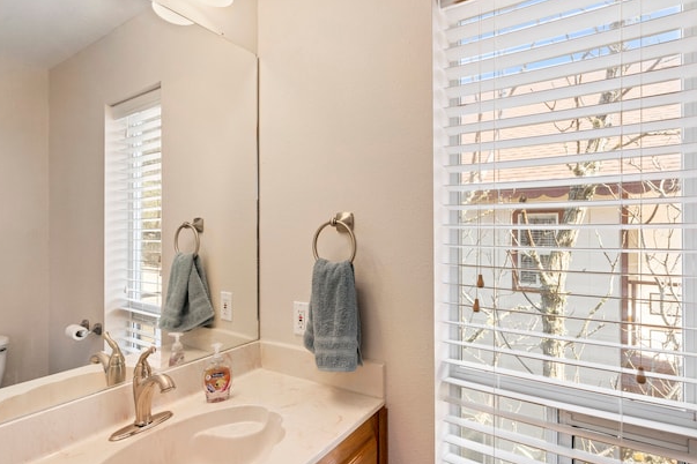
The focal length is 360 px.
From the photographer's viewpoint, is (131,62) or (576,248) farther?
(131,62)

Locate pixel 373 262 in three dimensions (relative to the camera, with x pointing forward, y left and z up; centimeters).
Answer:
(108, -8, -9)

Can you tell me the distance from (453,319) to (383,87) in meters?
0.72

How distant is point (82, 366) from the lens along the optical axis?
0.91 meters

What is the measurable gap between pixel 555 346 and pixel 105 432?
116cm

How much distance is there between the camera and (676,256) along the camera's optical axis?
81cm

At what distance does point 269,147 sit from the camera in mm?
1316

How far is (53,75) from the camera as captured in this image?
888 mm

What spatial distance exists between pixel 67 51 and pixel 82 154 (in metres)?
0.26

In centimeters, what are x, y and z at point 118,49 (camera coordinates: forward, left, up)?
(103, 65, 52)

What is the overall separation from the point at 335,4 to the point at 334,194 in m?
0.61

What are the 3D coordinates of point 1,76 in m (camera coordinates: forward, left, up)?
(0.81, 0.77, 0.34)

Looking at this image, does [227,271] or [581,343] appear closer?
[581,343]

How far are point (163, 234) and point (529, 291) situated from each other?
3.62 ft

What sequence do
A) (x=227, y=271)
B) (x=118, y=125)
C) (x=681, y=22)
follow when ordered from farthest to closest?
(x=227, y=271) → (x=118, y=125) → (x=681, y=22)

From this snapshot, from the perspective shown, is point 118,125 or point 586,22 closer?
point 586,22

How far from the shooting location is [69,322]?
90 centimetres

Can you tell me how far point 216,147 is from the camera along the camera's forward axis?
1.30 m

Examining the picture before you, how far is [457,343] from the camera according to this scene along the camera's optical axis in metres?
1.00

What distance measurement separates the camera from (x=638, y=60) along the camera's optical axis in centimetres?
80

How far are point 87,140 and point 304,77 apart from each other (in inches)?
26.2

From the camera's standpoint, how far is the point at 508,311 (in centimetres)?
96

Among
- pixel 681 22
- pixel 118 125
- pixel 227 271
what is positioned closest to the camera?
pixel 681 22
